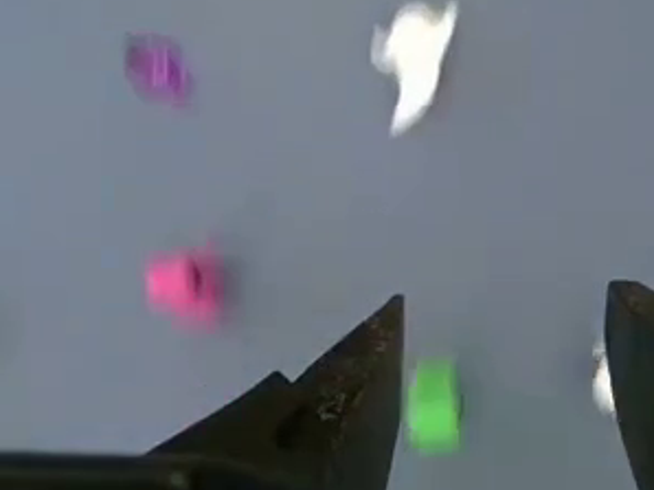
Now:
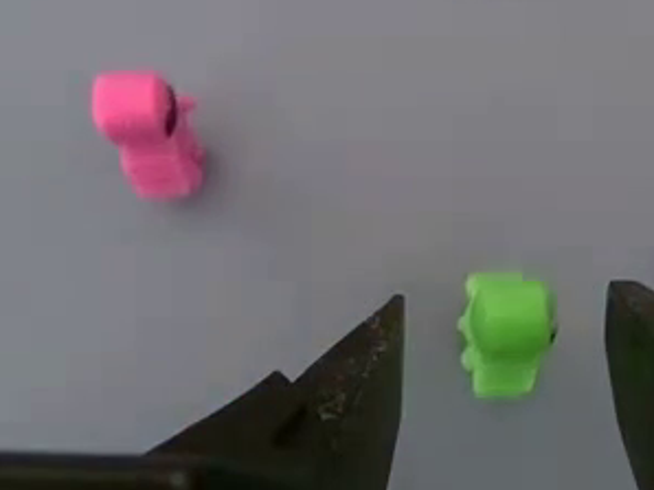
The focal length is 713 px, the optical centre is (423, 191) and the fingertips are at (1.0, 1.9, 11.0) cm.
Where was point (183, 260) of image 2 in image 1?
[217, 362]
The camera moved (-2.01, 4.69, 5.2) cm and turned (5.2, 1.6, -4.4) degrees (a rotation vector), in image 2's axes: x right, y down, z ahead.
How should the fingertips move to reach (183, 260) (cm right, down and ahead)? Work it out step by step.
Match in image 1: (217, 362)
Lens distortion: small
Corrected for the turn = (217, 362) rotated by (-5.2, -1.6, 4.4) degrees = (174, 416)
Parallax in y = 416 - 260 = 156 px
Pixels from centre = 416 - 191 = 225 px
Depth = (focal length * move down - pixels from centre * move ahead) / parallax = (713 * 4.69 - 225 * 5.2) / 156 = (3343.97 - 1170) / 156 = 2173.97 / 156 = 13.9 cm
Right of the camera = (x - centre x) * depth / focal length = (183 - 423) * 13.9 / 713 = -4.7 cm
Down from the camera = (y - centre y) * depth / focal length = (260 - 191) * 13.9 / 713 = 1.3 cm
Offset = (right, down, depth) - fingertips = (-4.7, 1.3, 13.9) - (1.0, 1.9, 11.0) = (-5.7, -0.6, 2.9) cm
Between the fingers? no
